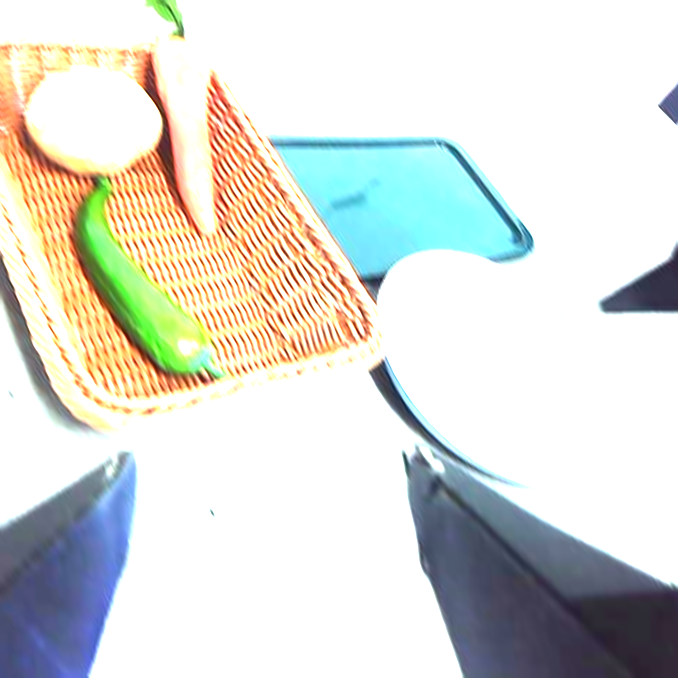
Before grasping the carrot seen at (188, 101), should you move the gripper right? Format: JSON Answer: {"answer": false}
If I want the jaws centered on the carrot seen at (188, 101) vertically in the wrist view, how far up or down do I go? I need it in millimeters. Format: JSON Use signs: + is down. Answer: {"down_mm": -67}
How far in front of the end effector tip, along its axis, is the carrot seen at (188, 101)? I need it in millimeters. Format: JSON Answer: {"answer_mm": 350}
